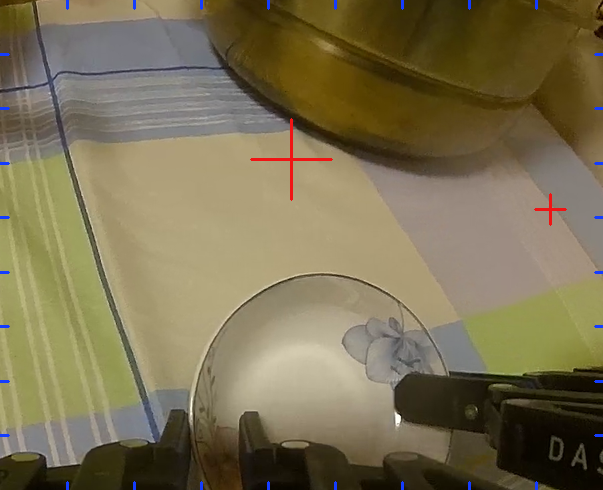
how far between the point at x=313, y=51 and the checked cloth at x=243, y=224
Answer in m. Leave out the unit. 0.106
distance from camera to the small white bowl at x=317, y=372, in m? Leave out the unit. 0.186
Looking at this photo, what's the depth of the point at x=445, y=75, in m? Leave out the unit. 0.259
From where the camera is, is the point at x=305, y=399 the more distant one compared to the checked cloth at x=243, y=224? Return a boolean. false
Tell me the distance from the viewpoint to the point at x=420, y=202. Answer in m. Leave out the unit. 0.309
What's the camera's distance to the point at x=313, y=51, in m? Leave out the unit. 0.266
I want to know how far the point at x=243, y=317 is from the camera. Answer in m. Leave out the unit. 0.173
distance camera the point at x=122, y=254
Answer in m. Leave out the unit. 0.217
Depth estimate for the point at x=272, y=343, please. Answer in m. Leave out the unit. 0.182
